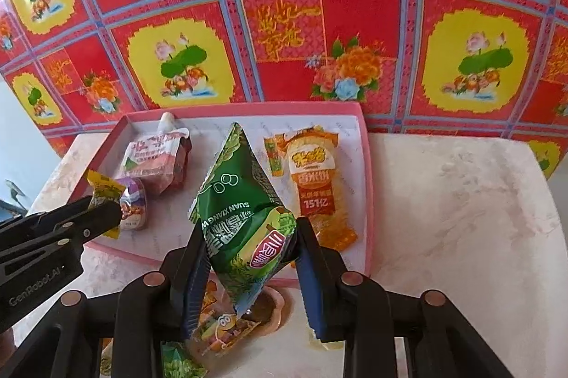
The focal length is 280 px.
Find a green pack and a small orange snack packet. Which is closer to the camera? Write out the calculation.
Green pack: at (245, 220), depth ≈ 10.3 cm
Small orange snack packet: at (306, 154), depth ≈ 21.1 cm
Compare the depths: 10.3 < 21.1
Closer: green pack
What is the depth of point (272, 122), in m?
0.292
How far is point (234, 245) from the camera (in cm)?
10.1
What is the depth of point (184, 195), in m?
0.258
